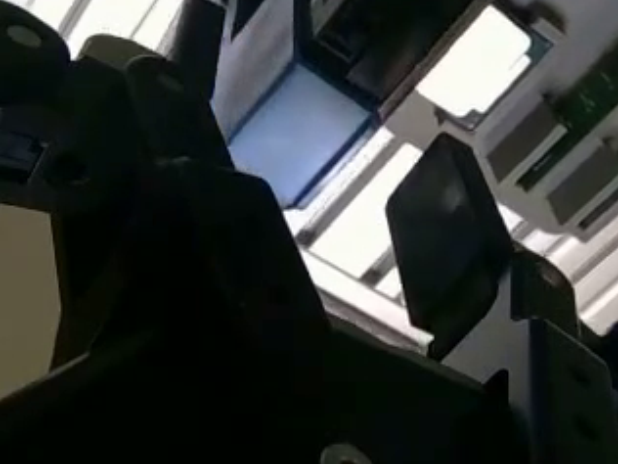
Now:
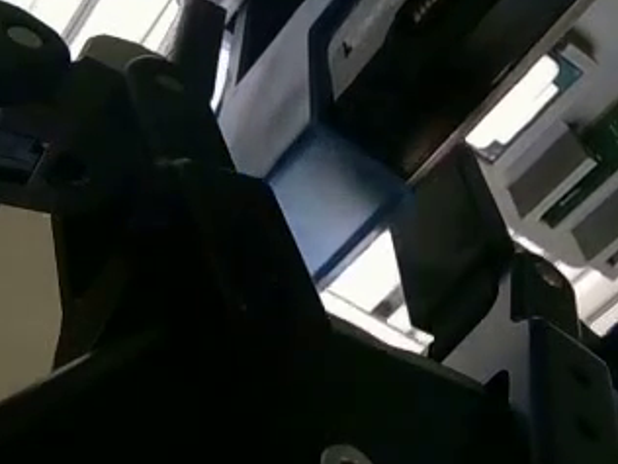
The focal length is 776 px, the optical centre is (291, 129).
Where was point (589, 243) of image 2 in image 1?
[562, 208]
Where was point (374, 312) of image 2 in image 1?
[363, 278]
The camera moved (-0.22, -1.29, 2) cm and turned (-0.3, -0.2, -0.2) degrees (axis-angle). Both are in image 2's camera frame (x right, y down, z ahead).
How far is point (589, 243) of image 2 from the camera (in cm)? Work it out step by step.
Same point in image 1: (562, 208)
Lens distortion: small
With the camera's turn undone = (562, 208) rotated by (0.3, 0.2, 0.2) degrees = (565, 205)
Parallax in y = 205 - 243 = -38 px
Pixels from centre = 205 - 129 = 76 px
Depth = (focal length · move down - pixels from centre · move ahead) / parallax = (776 · (-1.29) - 76 · 2) / (-38) = (-1001.04 - 152) / (-38) = -1153.04 / (-38) = 30.3 cm
